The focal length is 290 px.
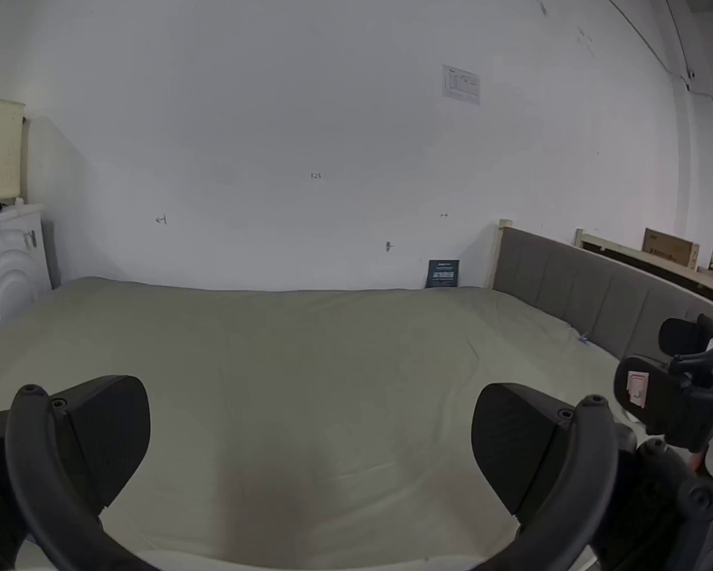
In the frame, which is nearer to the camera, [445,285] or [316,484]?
[316,484]

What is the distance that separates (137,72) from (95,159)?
0.416 meters

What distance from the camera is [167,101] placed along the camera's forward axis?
0.811 metres

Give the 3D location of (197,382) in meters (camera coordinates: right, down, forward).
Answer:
(-0.343, 0.227, 0.561)

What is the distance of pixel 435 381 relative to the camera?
0.688 meters

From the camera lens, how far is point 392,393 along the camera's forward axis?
0.637 m

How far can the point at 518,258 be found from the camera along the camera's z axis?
1212mm

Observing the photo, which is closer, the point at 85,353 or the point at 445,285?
the point at 85,353

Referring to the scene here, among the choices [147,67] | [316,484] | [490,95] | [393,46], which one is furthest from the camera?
[490,95]

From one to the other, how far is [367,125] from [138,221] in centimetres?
105.2

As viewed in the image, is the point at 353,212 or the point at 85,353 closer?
the point at 85,353

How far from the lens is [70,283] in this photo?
778mm

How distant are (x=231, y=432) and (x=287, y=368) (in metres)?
0.234

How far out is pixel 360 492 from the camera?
0.395 m

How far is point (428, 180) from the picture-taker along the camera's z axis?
1.220 metres

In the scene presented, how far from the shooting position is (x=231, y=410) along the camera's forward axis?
20.18 inches

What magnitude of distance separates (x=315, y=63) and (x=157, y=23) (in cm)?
73.7

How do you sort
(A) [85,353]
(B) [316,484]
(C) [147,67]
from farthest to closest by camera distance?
(C) [147,67], (A) [85,353], (B) [316,484]

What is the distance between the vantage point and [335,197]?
1138 mm

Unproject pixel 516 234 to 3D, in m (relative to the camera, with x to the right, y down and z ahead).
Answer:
(0.756, -0.215, 1.226)

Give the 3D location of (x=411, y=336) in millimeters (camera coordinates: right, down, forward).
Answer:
(171, 160, 885)

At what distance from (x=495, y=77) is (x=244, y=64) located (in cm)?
122.5

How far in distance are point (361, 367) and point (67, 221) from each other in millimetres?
1397
